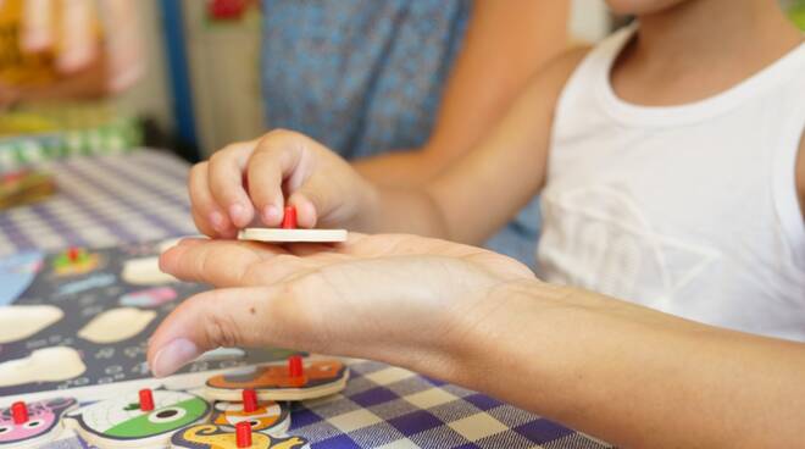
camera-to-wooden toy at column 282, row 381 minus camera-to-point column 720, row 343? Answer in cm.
~8cm
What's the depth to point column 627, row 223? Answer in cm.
~72cm
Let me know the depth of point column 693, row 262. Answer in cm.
~68cm
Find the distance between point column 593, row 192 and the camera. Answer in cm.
~75cm
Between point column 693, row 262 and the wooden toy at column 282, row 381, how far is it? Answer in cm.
~28cm
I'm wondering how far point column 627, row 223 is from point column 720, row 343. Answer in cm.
~28cm
